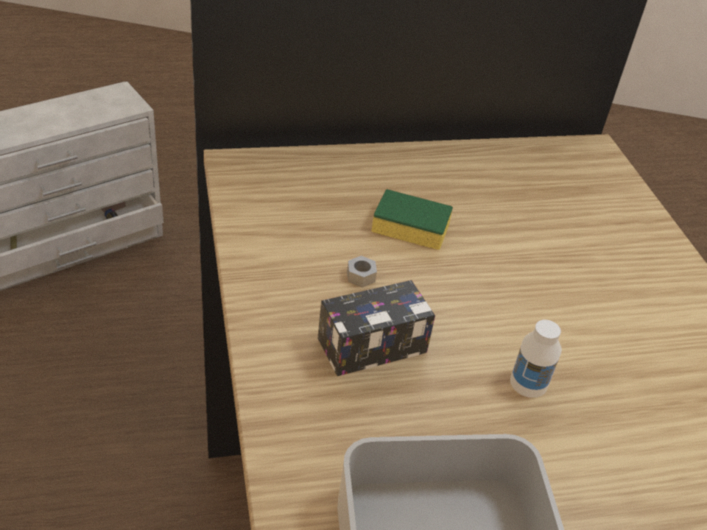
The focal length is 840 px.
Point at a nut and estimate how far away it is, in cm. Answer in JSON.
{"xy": [361, 266], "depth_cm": 118.0}
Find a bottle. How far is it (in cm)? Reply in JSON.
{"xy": [537, 360], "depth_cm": 99.6}
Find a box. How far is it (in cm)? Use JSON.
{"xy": [375, 327], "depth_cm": 100.8}
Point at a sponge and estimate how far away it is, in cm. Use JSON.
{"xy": [412, 218], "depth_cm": 122.7}
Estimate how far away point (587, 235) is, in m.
1.296
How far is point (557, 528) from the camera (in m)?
0.817
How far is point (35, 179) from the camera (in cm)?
219.0
